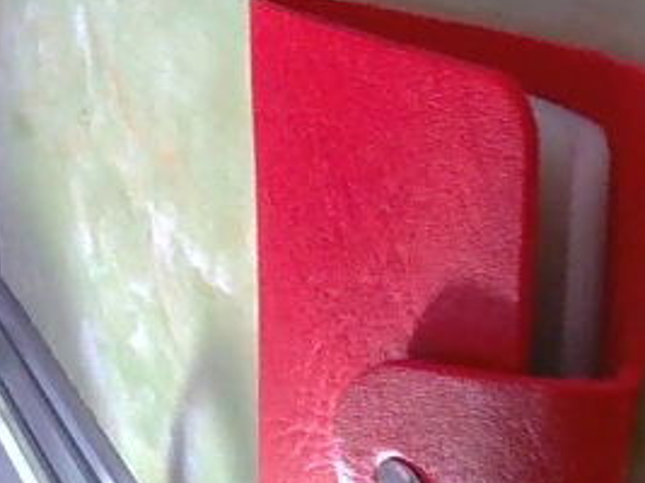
estimated 3D distance, point [394, 141] to point [525, 189]: 2.3 cm
camera-to-point [525, 189] distance: 9.3 cm
point [332, 300] or point [399, 68] in front: point [399, 68]
d(point [332, 300], point [399, 68]): 3.8 cm
point [121, 230] camera depth: 25.2 cm
depth reading for point [465, 319]: 10.5 cm
